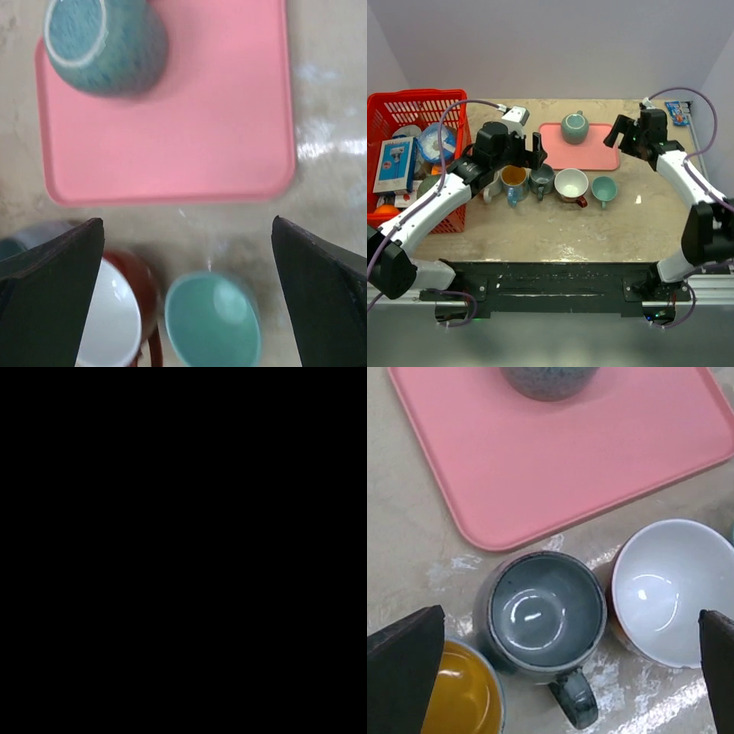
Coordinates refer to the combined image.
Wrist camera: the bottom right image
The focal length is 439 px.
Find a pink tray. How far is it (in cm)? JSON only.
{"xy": [598, 465], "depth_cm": 41.8}
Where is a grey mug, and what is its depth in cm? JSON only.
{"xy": [540, 610], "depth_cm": 36.1}
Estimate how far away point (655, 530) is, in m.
0.334
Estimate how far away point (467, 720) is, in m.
0.245
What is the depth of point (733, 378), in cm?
49.1
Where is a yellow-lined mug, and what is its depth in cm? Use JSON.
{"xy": [454, 722], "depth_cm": 24.4}
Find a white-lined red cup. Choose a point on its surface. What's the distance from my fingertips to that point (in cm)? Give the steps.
Where the fingertips would meet: pixel (569, 619), depth ≈ 14.8 cm
White-lined red cup: pixel (679, 589), depth ≈ 38.9 cm
Forward = object depth - fingertip depth = 38.9 - 14.8 = 24.1 cm
Right of the fingertips ≈ 8.4 cm
Down from the fingertips ≈ 1.4 cm
Total distance = √(forward² + right² + down²) = √(24.1² + 8.4² + 1.4²) = 25.6 cm
